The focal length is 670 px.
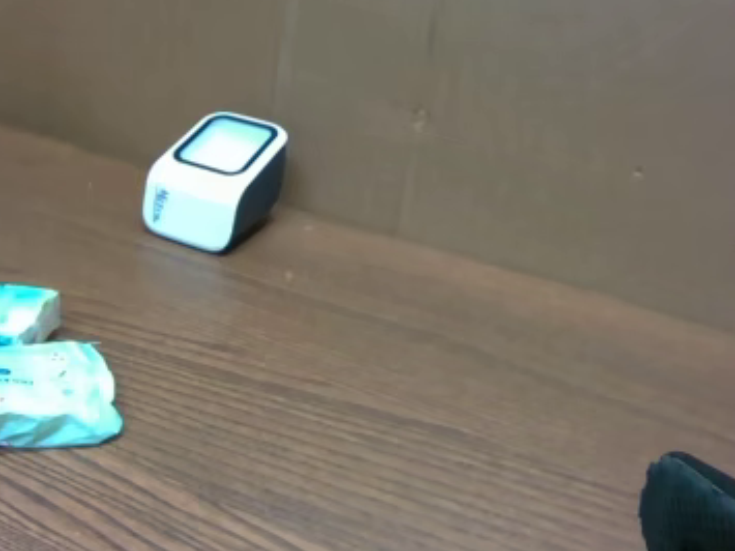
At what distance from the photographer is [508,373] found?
0.472 meters

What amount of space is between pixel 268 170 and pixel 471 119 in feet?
0.604

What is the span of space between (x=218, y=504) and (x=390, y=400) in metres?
0.133

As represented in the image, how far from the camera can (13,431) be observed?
0.329m

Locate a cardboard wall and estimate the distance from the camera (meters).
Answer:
(601, 75), 0.540 meters

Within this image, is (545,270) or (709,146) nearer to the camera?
(709,146)

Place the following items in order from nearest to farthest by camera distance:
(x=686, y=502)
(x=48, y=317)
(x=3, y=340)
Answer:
(x=686, y=502) < (x=3, y=340) < (x=48, y=317)

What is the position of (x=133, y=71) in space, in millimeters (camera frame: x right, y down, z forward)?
(-255, -222, 704)

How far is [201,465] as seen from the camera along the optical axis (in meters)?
0.350

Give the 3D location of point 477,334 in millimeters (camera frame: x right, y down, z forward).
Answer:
(81, 44, 514)

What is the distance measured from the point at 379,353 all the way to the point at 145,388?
0.159m

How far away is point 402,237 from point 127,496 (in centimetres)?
39.3

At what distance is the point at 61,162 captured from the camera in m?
0.699

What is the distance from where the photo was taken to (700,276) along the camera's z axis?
0.570 metres

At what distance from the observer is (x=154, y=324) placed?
45.6 cm

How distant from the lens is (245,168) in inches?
22.16

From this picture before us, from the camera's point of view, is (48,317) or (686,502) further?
(48,317)

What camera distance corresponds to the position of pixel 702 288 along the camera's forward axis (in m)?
0.573
